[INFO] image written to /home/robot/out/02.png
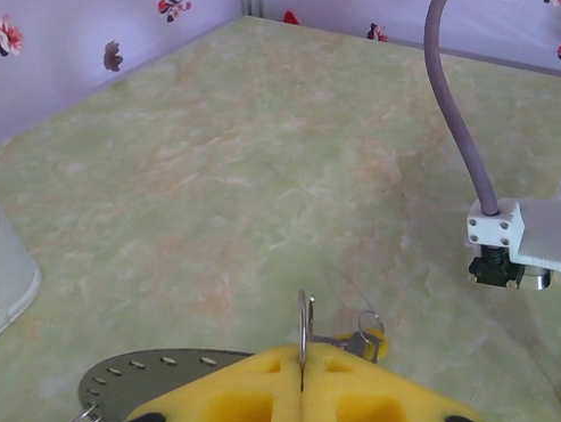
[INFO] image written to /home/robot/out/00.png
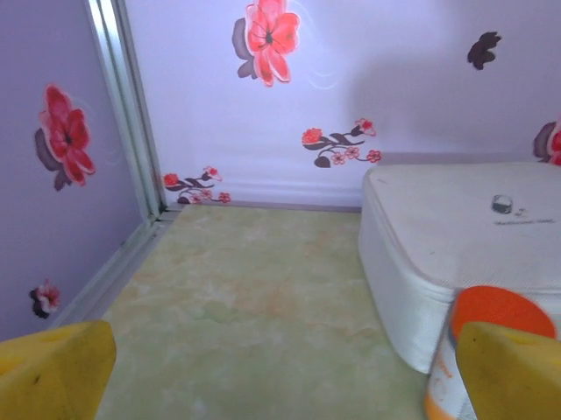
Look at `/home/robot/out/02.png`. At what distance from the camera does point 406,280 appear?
Around 34.4 cm
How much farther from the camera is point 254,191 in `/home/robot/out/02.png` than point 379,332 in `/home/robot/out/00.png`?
10.9 cm
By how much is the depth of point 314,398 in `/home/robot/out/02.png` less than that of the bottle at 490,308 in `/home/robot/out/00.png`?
13.4 cm
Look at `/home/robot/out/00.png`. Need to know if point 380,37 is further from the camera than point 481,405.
Yes
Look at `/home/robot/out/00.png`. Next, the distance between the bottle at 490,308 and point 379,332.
Around 13.7 cm
